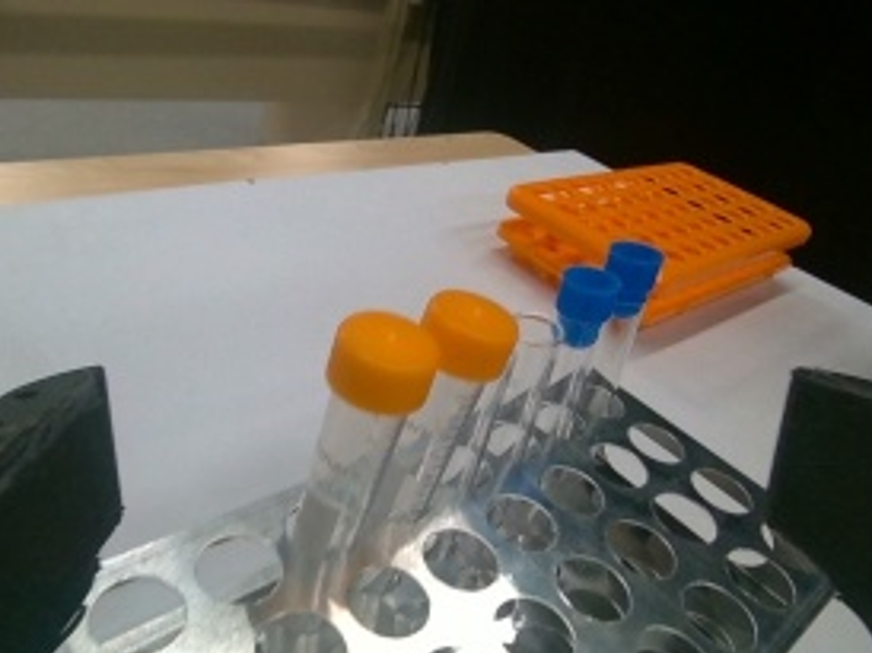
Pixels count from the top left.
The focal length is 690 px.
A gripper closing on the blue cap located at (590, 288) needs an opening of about 1.4 cm.
